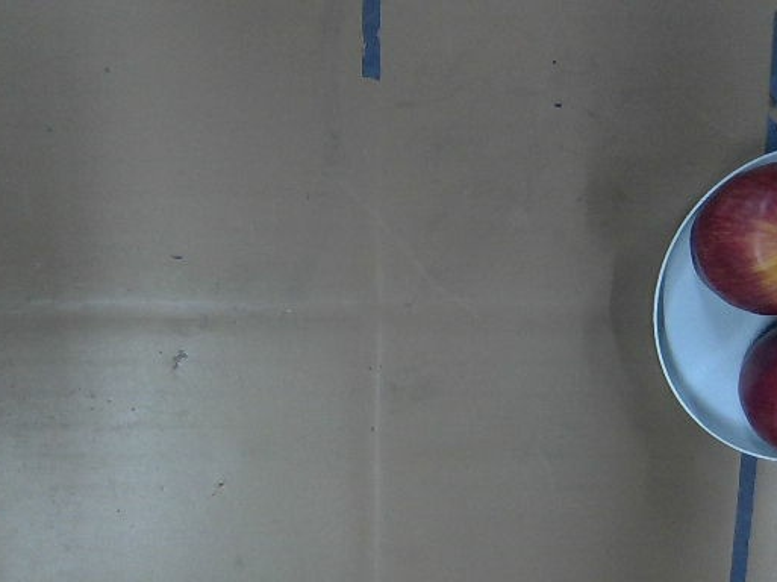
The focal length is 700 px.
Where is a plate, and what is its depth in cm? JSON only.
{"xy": [703, 334], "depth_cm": 41.4}
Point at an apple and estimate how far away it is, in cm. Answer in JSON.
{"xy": [761, 231], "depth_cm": 34.5}
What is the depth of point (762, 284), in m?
0.351
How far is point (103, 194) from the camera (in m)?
0.413
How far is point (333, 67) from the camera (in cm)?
40.2
